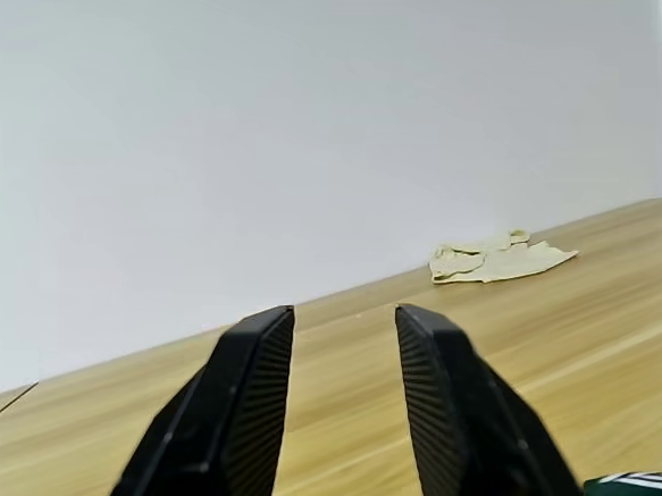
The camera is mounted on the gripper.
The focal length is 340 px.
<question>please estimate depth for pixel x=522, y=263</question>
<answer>22.2 inches.</answer>
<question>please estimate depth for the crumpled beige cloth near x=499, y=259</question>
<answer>23.8 inches.</answer>
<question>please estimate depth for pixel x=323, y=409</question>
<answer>11.8 inches.</answer>
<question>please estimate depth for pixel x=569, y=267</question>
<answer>20.6 inches.</answer>
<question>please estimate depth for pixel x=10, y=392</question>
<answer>21.3 inches.</answer>
